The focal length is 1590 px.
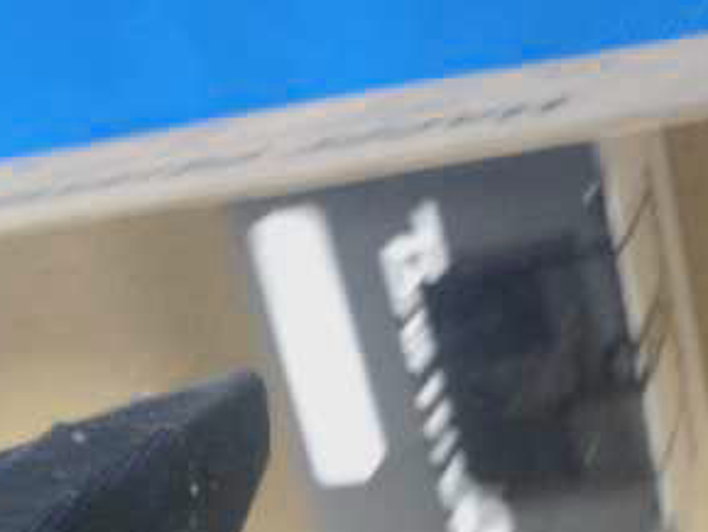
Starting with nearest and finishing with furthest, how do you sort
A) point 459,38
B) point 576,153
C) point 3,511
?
point 3,511 < point 576,153 < point 459,38

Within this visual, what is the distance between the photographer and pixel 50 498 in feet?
0.371

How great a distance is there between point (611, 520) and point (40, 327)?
111mm

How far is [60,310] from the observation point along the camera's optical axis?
0.267 meters

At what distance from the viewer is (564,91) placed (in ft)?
0.649

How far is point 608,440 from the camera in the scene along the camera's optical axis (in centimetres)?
19.6

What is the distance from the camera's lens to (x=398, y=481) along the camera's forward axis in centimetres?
20.6

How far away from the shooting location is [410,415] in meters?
0.202

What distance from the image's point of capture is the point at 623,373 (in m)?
0.193

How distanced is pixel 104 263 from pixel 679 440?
99mm

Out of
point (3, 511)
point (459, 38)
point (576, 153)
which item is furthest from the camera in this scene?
point (459, 38)

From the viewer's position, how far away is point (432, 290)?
0.643 ft

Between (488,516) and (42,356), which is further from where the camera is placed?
(42,356)

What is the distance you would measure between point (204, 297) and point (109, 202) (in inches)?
2.79

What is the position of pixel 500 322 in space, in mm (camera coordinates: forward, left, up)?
(195, -18, -7)

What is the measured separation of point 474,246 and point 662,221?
0.056m

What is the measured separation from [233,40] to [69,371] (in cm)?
6.5

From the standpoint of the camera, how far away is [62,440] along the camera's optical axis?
0.420 ft

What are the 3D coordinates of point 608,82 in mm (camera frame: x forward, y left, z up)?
(199, -32, 23)

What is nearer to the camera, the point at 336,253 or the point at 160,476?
the point at 160,476

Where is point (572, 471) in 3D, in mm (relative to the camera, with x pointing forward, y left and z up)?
(199, -27, -26)

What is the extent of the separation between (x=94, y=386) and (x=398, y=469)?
80mm
